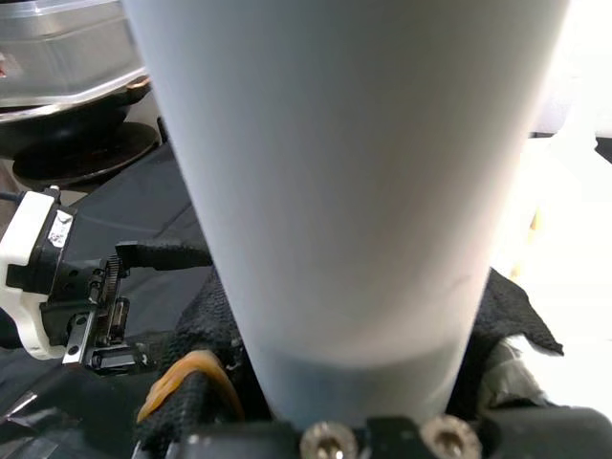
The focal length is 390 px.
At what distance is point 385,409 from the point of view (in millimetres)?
71

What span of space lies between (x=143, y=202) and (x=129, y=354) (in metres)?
0.325

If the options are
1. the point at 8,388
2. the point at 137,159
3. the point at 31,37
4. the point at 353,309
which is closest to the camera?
the point at 353,309

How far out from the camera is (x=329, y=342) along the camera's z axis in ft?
0.208

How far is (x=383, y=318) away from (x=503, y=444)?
2.2cm

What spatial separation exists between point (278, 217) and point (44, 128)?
0.644m

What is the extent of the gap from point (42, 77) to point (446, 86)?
0.653 m

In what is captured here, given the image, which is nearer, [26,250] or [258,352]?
[258,352]

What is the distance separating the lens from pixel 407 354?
2.59 inches

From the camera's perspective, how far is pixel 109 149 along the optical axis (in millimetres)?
635

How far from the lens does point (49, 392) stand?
270 mm

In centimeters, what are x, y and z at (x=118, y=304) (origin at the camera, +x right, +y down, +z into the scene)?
(-10.2, 4.3, 20.8)

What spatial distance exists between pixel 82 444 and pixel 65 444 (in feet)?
0.035

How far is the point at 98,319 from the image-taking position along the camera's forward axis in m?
0.195

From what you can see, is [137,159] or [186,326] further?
[137,159]

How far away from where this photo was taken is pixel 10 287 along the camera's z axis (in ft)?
0.612

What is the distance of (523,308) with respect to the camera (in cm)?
6.7

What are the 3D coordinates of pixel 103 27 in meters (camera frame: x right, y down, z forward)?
(-0.287, -0.280, 0.542)

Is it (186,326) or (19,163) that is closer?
(186,326)

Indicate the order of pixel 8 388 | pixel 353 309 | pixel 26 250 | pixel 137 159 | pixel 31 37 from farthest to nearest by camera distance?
pixel 137 159, pixel 31 37, pixel 8 388, pixel 26 250, pixel 353 309

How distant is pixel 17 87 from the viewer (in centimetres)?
54.6

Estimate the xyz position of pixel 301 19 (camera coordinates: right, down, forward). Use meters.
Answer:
(-0.001, -0.020, 0.037)

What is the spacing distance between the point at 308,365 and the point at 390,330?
0.016m
